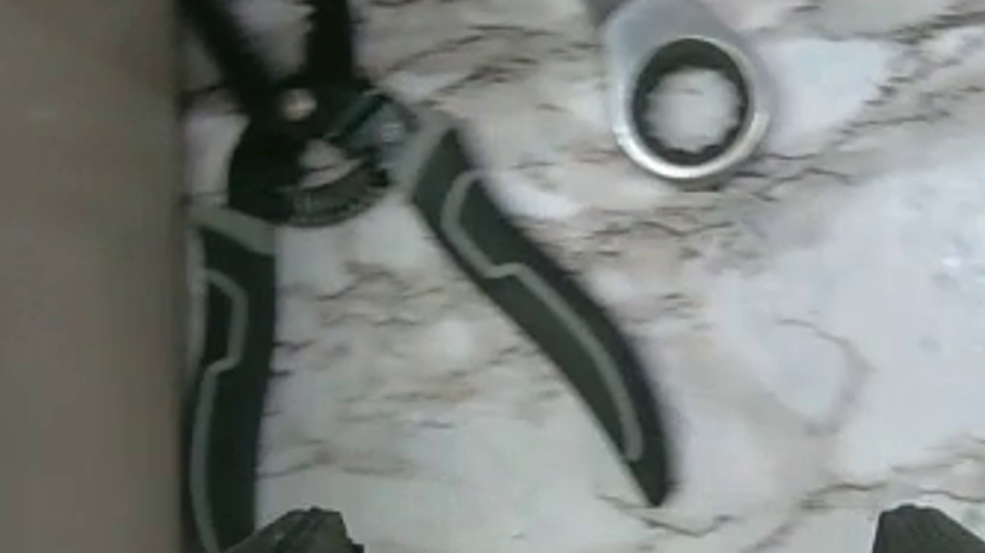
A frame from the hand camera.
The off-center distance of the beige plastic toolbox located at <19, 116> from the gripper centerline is 112 mm left.
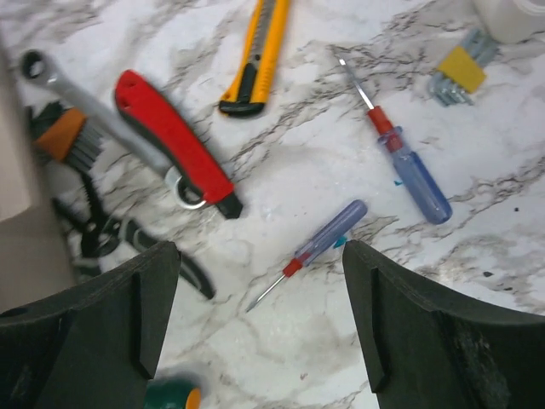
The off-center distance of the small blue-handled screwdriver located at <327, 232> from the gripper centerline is 49 mm right.
